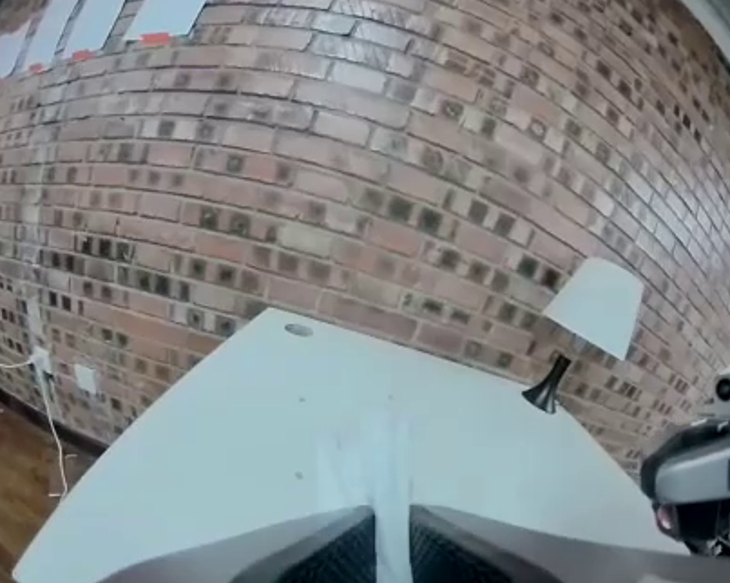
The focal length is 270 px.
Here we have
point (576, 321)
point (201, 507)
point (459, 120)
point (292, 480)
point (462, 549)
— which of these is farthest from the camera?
point (459, 120)

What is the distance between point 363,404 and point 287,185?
1.566 ft

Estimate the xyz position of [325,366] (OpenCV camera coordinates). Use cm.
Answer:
(-6.5, 11.8, 42.4)

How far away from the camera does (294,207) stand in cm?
59.4

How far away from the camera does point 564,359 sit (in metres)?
0.541

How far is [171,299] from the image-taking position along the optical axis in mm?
620

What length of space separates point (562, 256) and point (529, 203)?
0.157 metres

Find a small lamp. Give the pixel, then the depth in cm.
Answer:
(589, 310), 46.7 cm

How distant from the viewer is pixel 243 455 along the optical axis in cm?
20.7

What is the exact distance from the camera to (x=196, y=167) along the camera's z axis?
1.880 ft

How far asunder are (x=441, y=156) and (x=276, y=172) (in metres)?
0.344

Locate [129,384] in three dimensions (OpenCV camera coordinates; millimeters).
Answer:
(-720, 234, 657)

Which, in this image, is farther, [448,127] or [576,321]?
[448,127]

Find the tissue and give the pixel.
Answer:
[375, 464]

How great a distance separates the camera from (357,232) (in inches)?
23.83

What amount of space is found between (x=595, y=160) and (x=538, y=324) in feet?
1.488

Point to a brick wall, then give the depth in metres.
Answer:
(337,131), 0.569 metres

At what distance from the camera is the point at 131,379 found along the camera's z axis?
0.654 metres

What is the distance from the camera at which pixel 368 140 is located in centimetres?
57.2

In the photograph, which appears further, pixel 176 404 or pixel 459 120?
pixel 459 120
